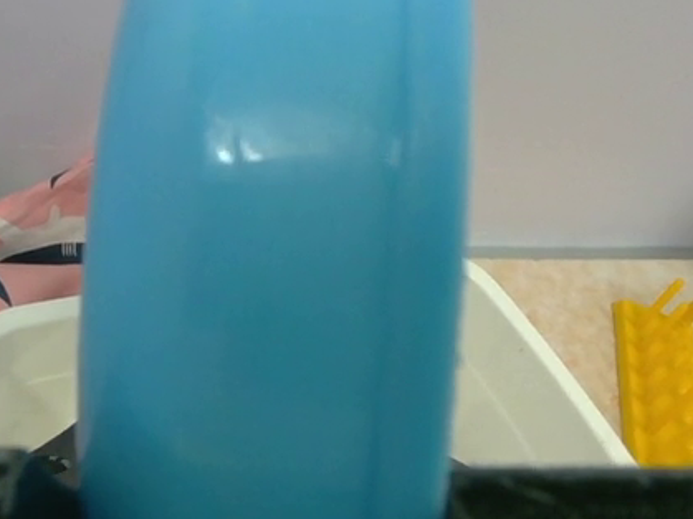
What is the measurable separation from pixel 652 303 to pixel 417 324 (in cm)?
80.6

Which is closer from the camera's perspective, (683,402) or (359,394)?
(359,394)

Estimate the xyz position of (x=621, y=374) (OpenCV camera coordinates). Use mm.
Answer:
(254, 107, 717)

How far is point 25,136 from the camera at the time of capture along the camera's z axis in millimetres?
533

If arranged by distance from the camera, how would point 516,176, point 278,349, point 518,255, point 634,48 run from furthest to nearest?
point 518,255 → point 516,176 → point 634,48 → point 278,349

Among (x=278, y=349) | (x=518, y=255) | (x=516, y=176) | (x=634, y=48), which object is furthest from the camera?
(x=518, y=255)

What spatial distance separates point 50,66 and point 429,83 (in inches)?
19.76

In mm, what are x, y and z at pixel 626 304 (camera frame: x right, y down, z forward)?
(280, 46, 777)

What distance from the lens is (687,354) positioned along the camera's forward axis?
0.731 m

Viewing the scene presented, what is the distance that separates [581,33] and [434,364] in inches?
24.77

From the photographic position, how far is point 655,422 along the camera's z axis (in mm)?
672

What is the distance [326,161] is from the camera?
67 mm

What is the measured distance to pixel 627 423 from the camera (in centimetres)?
9.6

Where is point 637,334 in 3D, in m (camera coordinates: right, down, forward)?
(0.281, 0.073, 0.752)

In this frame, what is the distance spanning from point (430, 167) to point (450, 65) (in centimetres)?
1.1

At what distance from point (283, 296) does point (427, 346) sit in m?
0.015

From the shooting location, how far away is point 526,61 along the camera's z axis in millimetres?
638

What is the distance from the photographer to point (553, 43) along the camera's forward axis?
631 mm

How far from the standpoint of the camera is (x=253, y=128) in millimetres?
66

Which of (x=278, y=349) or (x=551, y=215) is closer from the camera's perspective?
(x=278, y=349)

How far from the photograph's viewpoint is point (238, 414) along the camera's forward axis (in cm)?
6.8

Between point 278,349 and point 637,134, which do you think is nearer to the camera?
point 278,349
